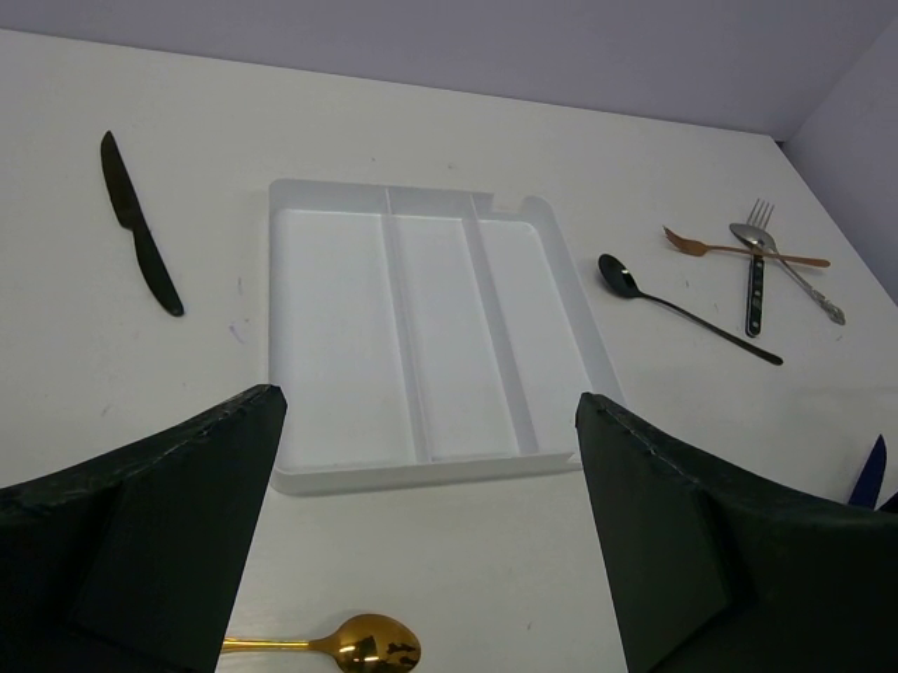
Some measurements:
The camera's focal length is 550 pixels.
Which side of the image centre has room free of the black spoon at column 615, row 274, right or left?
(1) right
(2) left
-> (2) left
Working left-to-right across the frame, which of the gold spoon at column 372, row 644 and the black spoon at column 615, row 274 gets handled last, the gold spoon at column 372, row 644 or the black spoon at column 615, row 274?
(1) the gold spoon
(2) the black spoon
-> (2) the black spoon
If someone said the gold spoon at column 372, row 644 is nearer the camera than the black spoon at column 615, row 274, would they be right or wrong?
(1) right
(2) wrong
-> (1) right
